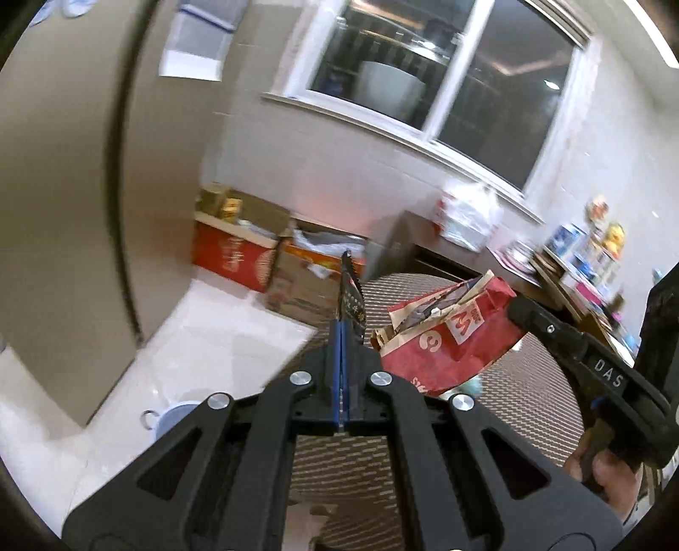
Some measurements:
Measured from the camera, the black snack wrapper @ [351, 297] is 0.153 m away.
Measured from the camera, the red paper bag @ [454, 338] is 0.162 m away.
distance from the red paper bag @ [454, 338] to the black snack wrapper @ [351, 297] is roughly 0.079 m
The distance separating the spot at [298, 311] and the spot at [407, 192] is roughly 0.776 m.
